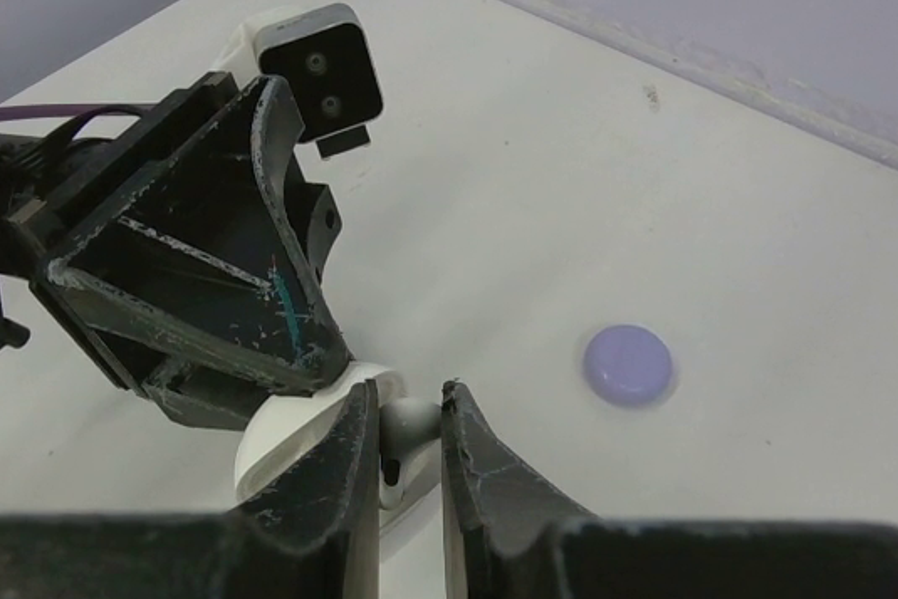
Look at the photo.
Q: is the lilac puck seen at (x=626, y=359) thinner than 30 millimeters across
True or false?
A: false
